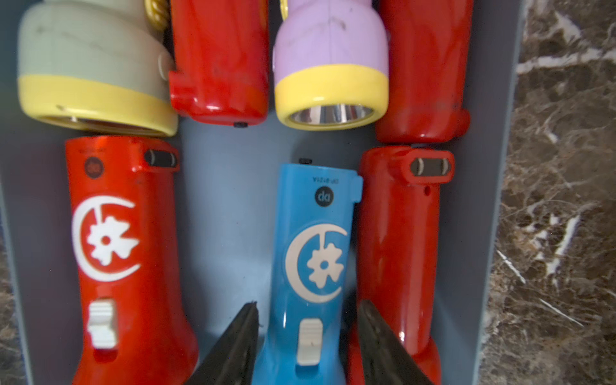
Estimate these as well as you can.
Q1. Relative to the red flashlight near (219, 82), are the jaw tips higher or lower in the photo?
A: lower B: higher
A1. A

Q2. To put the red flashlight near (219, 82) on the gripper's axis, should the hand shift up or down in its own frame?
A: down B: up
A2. B

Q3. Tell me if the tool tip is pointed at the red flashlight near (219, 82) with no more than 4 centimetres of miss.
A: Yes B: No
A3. B

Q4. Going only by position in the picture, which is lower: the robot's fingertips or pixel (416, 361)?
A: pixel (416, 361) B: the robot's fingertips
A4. A

